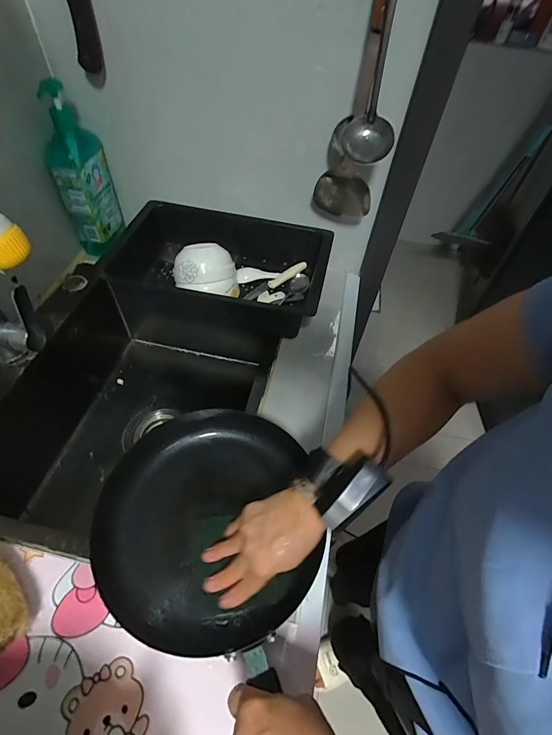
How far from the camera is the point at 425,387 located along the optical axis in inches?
13.20

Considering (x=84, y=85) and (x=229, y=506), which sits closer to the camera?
(x=229, y=506)

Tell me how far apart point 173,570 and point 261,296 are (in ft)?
1.52

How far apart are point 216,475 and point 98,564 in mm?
151

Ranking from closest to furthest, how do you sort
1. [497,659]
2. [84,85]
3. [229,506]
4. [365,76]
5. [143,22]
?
[497,659]
[229,506]
[365,76]
[143,22]
[84,85]

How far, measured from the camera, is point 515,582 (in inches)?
6.42

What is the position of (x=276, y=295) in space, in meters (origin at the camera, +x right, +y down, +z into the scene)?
(0.001, -0.135, 0.674)

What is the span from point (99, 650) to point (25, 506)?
369mm

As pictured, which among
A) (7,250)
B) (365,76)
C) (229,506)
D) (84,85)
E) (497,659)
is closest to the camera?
(497,659)

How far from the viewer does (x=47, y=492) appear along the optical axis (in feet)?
2.02

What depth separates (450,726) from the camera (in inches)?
9.18

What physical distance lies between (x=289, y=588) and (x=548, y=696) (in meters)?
0.26

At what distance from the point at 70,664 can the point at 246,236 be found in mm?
672

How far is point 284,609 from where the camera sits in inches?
13.70

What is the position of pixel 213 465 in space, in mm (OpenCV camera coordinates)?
(-79, 125, 456)

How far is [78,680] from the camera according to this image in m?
0.34

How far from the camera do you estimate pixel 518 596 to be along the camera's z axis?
0.16 metres

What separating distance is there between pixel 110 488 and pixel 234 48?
67.0 centimetres

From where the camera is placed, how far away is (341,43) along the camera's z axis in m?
0.47

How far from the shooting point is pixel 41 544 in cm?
41.8

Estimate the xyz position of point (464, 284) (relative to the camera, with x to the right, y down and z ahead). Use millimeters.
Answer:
(940, -416, 1796)

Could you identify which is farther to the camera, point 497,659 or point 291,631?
point 291,631

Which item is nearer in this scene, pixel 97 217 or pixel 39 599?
pixel 39 599
